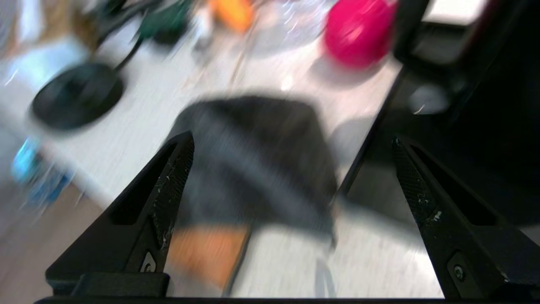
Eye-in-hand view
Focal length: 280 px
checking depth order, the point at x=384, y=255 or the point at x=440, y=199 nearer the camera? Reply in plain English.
Should be the point at x=440, y=199.
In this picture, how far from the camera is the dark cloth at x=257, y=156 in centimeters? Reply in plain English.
21.9 cm from the camera.
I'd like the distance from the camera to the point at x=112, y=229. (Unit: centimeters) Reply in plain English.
That's 7.5 cm.
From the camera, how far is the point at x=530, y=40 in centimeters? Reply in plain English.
The depth is 15.5 cm.
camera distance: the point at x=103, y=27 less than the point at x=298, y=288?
No.
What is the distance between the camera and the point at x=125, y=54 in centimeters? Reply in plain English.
Depth: 43.3 cm.
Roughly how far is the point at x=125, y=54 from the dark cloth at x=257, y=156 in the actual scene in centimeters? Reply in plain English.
Straight line: 34.8 cm.
